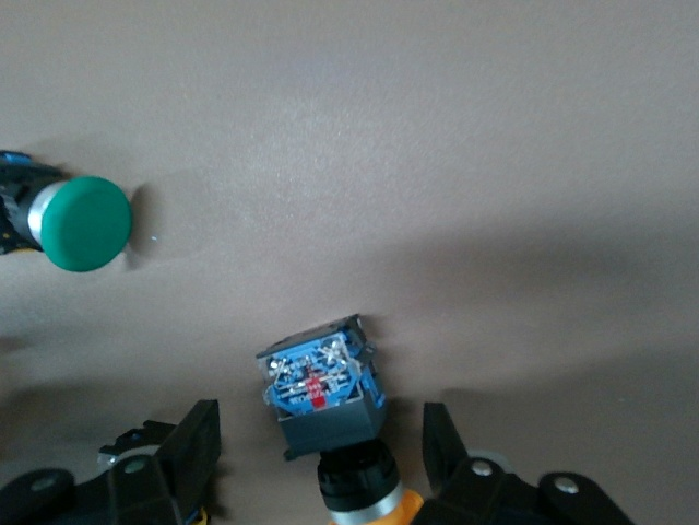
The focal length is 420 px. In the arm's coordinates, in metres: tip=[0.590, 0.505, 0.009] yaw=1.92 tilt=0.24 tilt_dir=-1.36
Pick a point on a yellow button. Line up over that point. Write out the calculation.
Yellow button: at (324, 397)
Where the gripper would land: (324, 418)
Error right in the picture ≈ 0.005 m
Error up in the picture ≈ 0.015 m
Picture right, in the arm's axes = (cos(yaw), sin(yaw)) = (cos(1.92), sin(1.92)) = (-0.342, 0.940)
Picture up, in the arm's axes = (-sin(yaw), cos(yaw)) = (-0.940, -0.342)
Move = error right × picture right + error up × picture up = 0.005 × (-0.342, 0.940) + 0.015 × (-0.940, -0.342) = (-0.016, 0.000) m
New position = tip + move = (0.590, 0.505) + (-0.016, 0.000) = (0.574, 0.505) m
Length of the move = √((-0.016)² + 0.000²) = 0.016 m
Lined up already (within 0.02 m)? 0.016 < 0.02, so yes
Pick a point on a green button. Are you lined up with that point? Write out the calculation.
Green button: at (80, 224)
Where the gripper would land: (324, 418)
Error right in the picture ≈ -0.088 m
Error up in the picture ≈ 0.076 m
Picture right, in the arm's axes = (cos(yaw), sin(yaw)) = (cos(1.92), sin(1.92)) = (-0.342, 0.940)
Picture up, in the arm's axes = (-sin(yaw), cos(yaw)) = (-0.940, -0.342)
Move = error right × picture right + error up × picture up = -0.088 × (-0.342, 0.940) + 0.076 × (-0.940, -0.342) = (-0.041, -0.109) m
New position = tip + move = (0.590, 0.505) + (-0.041, -0.109) = (0.549, 0.396) m
Length of the move = √((-0.041)² + (-0.109)²) = 0.116 m
Lined up (within 0.02 m)? 0.116 ≥ 0.02, so no
